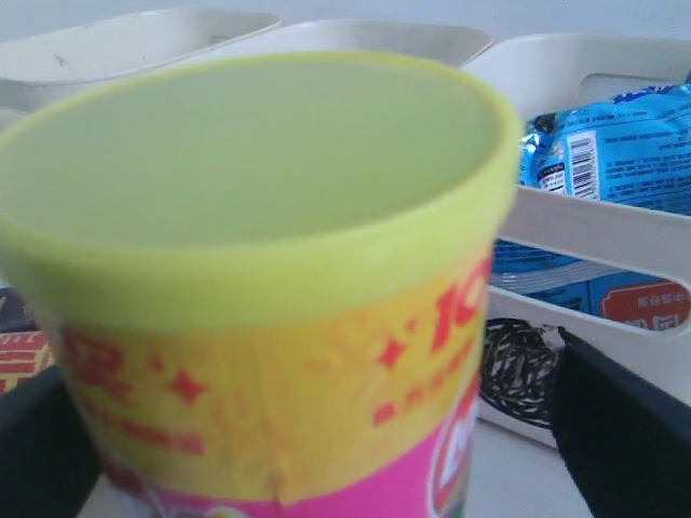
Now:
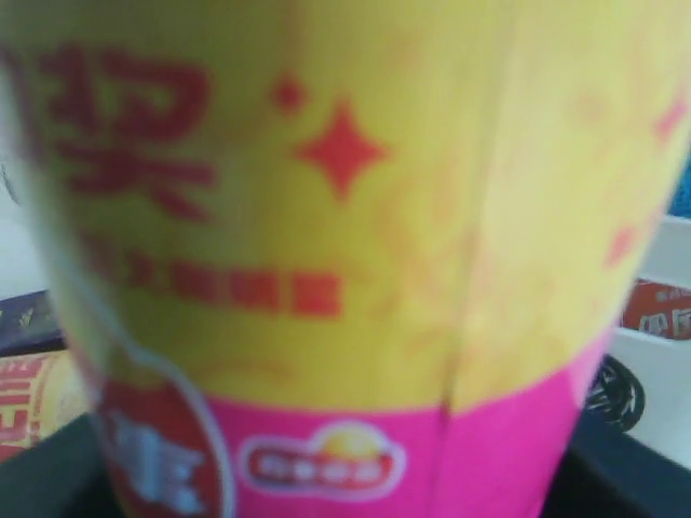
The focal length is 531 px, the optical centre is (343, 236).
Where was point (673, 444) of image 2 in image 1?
hidden
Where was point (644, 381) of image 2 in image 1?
hidden
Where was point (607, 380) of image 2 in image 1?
hidden
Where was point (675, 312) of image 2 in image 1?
[656, 319]
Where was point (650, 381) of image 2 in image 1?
hidden
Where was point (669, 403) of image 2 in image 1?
hidden
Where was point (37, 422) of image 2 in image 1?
hidden
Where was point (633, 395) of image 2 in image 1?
hidden
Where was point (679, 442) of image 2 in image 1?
hidden
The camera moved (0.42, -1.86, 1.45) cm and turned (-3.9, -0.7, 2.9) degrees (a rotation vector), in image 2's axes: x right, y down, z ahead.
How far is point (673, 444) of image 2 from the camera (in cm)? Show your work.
Match in image 1: hidden, so can't triangulate
Depth ≈ 21.2 cm
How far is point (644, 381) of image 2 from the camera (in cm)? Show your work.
Match in image 1: hidden, so can't triangulate
Depth ≈ 19.5 cm
